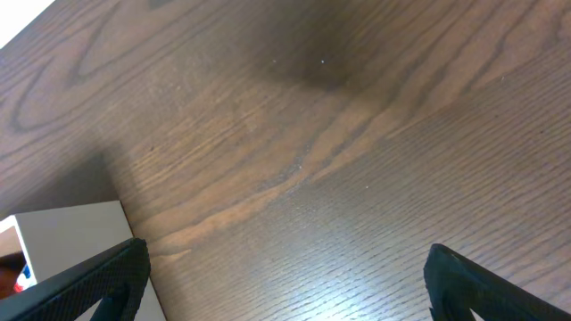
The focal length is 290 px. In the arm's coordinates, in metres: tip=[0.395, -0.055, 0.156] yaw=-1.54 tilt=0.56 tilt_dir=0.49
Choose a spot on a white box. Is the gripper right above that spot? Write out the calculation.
White box: pixel (62, 245)
Where the gripper would land: (334, 211)
Offset right in the image ≈ -0.213 m
Offset up in the image ≈ -0.027 m
Image right, in the arm's axes = (cos(yaw), sin(yaw)) = (cos(-1.54), sin(-1.54)) = (0.031, -1.000)
Image up, in the arm's axes = (-sin(yaw), cos(yaw)) = (1.000, 0.031)
Move = offset right × image right + offset up × image up = -0.213 × (0.031, -1.000) + (-0.027) × (1.000, 0.031) = (-0.034, 0.212) m
Goal = tip + move = (0.395, -0.055) + (-0.034, 0.212) = (0.361, 0.157) m
Distance to move = √((-0.034)² + 0.212²) = 0.215 m
Lined up (within 0.02 m)? 0.215 ≥ 0.02, so no
